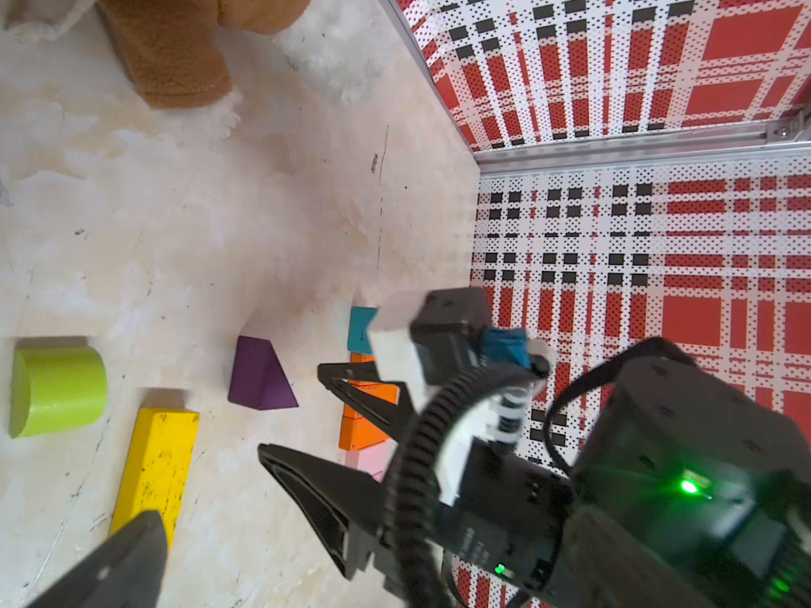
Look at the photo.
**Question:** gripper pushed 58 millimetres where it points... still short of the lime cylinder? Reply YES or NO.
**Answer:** YES.

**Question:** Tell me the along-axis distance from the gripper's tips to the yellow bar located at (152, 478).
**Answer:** About 89 millimetres.

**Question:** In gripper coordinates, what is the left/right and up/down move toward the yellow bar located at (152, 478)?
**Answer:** Left: 109 millimetres, then down: 85 millimetres.

